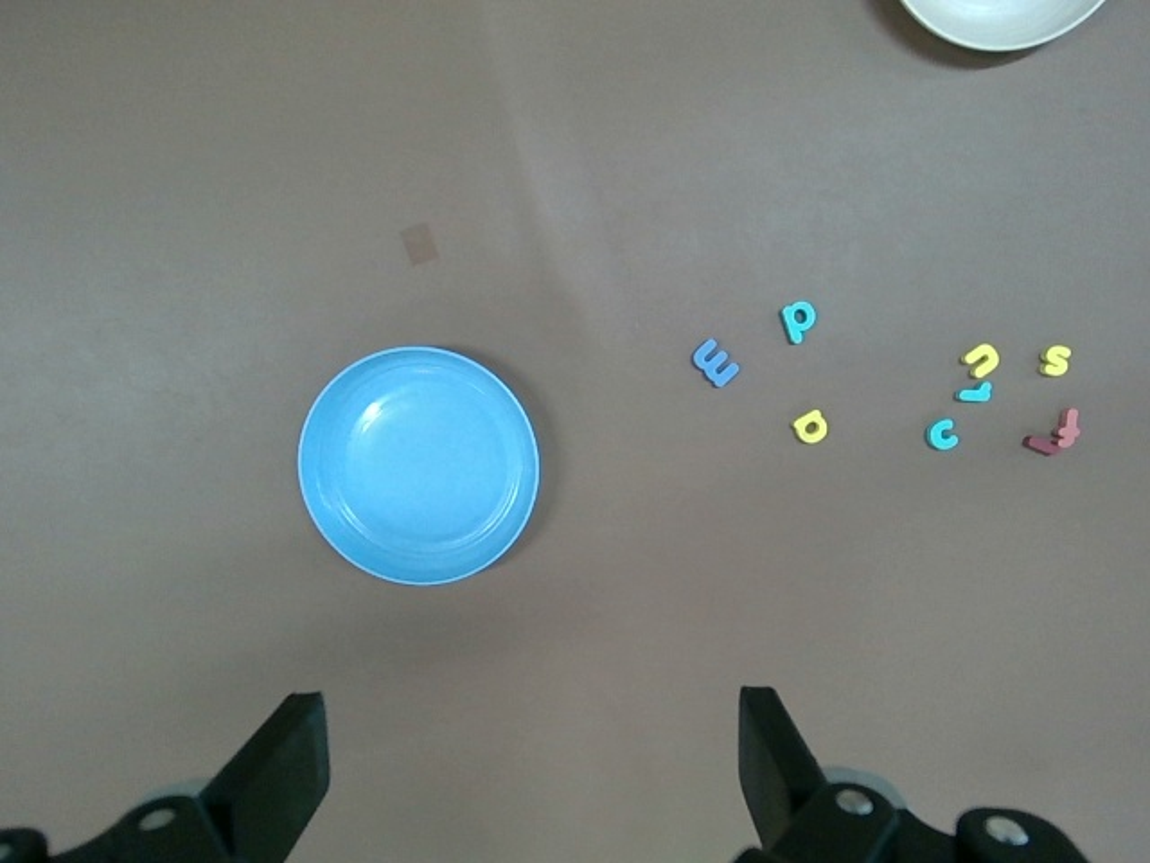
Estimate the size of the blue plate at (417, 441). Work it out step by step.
Actual size ≈ 19.6 cm
Edges: (299, 466), (538, 466)
Size in the image = 538 - 299 = 239 px
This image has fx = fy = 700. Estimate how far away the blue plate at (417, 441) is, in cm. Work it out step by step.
Distance = focal length · actual size / size in the image = 700 · 19.6 / 239 = 57.4 cm
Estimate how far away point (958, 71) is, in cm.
54.6
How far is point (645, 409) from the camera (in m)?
0.59
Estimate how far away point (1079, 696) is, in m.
0.62
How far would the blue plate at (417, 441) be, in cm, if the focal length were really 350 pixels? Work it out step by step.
Distance = focal length · actual size / size in the image = 350 · 19.6 / 239 = 28.7 cm
